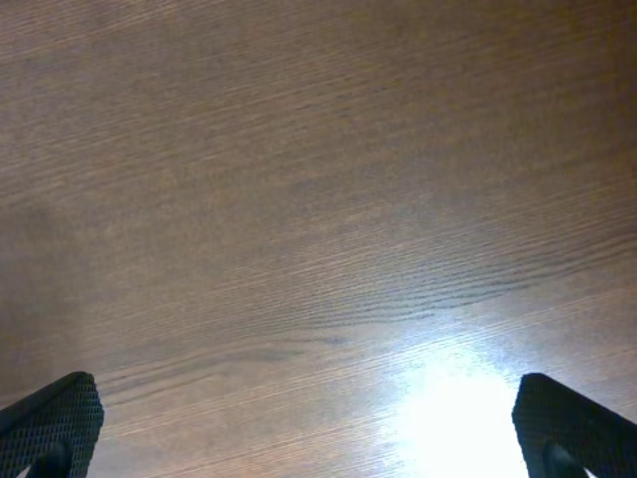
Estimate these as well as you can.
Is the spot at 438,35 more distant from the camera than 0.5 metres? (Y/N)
N
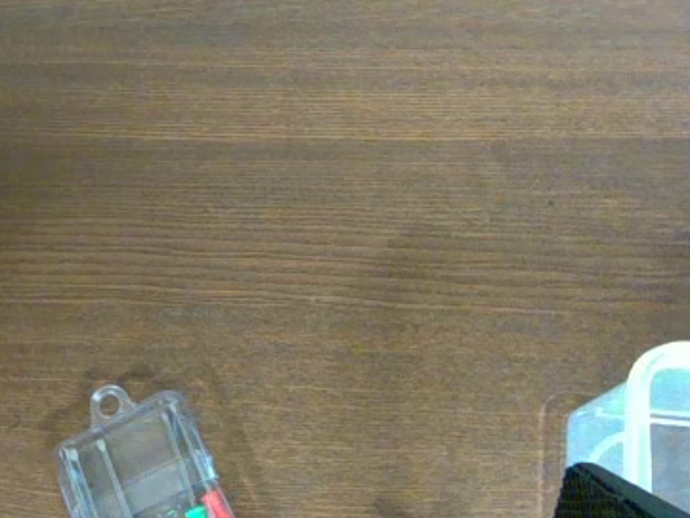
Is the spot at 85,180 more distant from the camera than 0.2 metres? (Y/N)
Y
